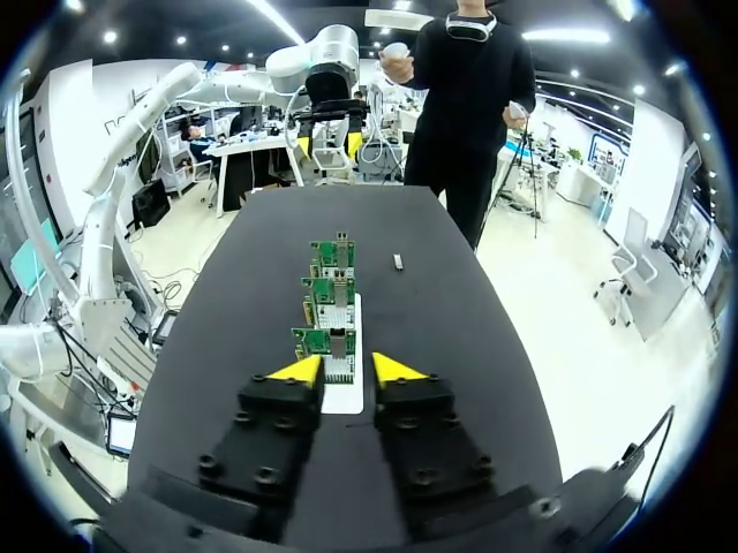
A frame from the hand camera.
<question>Which is farther out, the spot at pixel (224, 305) or the spot at pixel (285, 375)?</question>
<answer>The spot at pixel (224, 305) is more distant.</answer>
<question>Tell me whether the spot at pixel (189, 198) is closer to the camera than the spot at pixel (361, 311). True or false?</question>
<answer>false</answer>
<question>In this image, is the spot at pixel (226, 358) over 20 cm away from the camera? True or false?</question>
<answer>true</answer>
<question>How far from the spot at pixel (224, 305) is the spot at pixel (153, 233)? Roughly is fine.</question>
<answer>Approximately 280 cm.</answer>
